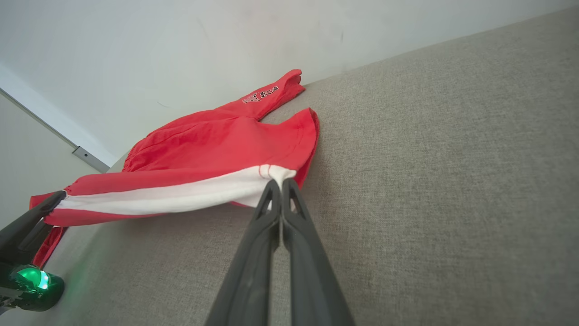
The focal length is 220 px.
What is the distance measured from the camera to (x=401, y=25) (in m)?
0.36

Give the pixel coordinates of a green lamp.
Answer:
(33, 277)

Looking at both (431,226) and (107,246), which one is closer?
(431,226)

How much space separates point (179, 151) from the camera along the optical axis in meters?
0.27

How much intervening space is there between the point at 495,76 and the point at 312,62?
0.35 m

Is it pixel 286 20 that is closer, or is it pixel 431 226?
pixel 431 226

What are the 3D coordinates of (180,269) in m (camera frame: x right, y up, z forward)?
(-0.085, -0.085, 0.174)

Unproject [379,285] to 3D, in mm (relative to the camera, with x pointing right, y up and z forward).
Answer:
(45, -61, 110)

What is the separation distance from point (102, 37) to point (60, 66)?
265 millimetres

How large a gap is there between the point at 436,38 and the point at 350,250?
41.0 centimetres

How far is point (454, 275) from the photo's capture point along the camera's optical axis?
0.10 meters

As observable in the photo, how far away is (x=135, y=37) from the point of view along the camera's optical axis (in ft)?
1.64

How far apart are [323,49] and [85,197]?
1.405 feet

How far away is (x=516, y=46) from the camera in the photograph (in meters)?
0.16

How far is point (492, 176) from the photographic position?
0.12 meters

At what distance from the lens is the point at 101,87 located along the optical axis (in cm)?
66.6

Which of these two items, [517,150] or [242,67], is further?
[242,67]

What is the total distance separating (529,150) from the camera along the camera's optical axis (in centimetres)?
11.4
